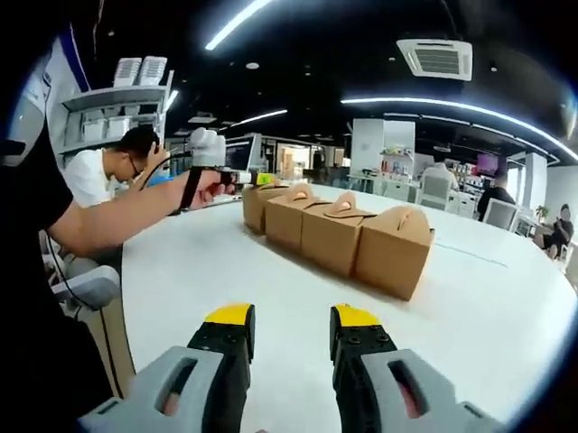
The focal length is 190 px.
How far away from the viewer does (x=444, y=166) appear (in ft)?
6.363

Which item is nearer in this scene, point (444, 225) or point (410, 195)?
point (444, 225)

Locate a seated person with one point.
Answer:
[95,177]

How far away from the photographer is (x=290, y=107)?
4334 mm

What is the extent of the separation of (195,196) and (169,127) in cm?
595.9

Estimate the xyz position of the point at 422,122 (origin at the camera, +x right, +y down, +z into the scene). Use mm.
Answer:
(3320, -2447, 3575)

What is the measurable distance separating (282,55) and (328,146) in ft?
10.640

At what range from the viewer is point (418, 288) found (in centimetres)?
23.0

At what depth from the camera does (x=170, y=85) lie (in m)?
1.370

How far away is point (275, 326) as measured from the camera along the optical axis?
17.6 cm

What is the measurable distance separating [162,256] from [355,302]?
322mm

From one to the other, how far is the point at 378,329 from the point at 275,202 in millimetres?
302

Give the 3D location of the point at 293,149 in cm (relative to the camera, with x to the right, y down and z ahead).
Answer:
(5.5, -191.4, 507.6)

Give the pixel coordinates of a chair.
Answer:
(86, 284)

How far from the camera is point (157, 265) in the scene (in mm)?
252

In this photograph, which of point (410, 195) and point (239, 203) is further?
point (410, 195)

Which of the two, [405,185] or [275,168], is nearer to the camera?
[405,185]

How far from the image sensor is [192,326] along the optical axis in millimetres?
158

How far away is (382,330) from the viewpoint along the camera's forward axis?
0.236ft

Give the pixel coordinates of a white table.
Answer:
(506,315)
